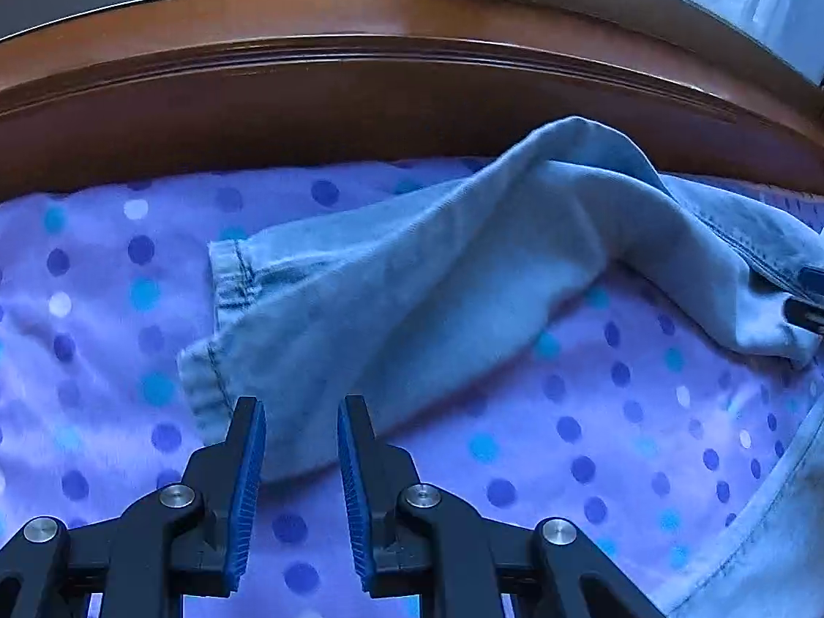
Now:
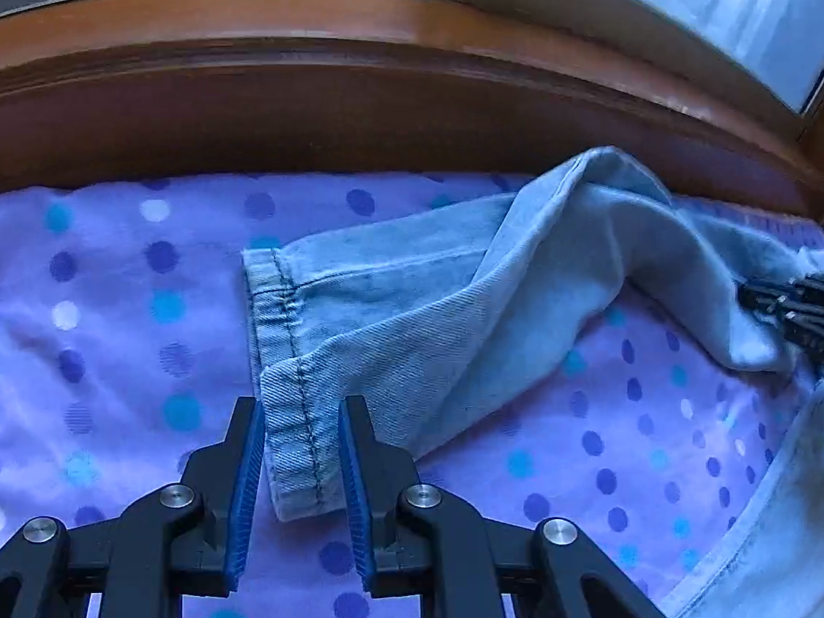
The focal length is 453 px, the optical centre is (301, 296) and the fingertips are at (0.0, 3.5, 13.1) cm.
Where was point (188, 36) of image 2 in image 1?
[172, 47]
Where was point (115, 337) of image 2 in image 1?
[103, 323]
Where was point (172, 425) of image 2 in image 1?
[148, 400]
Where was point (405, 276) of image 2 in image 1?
[359, 261]
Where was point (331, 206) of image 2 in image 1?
[297, 197]
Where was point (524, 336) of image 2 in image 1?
[484, 317]
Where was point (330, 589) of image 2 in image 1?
[281, 556]
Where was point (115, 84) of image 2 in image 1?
[107, 96]
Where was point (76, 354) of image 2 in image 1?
[68, 338]
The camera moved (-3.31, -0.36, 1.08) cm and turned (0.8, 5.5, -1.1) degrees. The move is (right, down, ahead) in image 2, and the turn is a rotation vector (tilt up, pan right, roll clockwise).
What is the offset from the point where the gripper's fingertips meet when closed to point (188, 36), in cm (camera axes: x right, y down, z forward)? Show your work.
Same point in image 1: (172, 47)
Lens distortion: too large to triangulate
Depth ≈ 16.9 cm
Right of the camera ≈ -4.9 cm
Down from the camera ≈ -11.3 cm
Offset = (right, down, depth) − fingertips = (-4.9, -11.3, 16.9) − (0.0, 3.5, 13.1) = (-4.9, -14.8, 3.8) cm
Between the fingers? no
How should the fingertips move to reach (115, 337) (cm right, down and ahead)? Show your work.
Same point in image 1: (103, 323)
Lens distortion: too large to triangulate
Depth ≈ 16.7 cm
Right of the camera ≈ -7.3 cm
Down from the camera ≈ 1.6 cm
Offset = (right, down, depth) − fingertips = (-7.3, 1.6, 16.7) − (0.0, 3.5, 13.1) = (-7.3, -1.9, 3.6) cm
Between the fingers? no
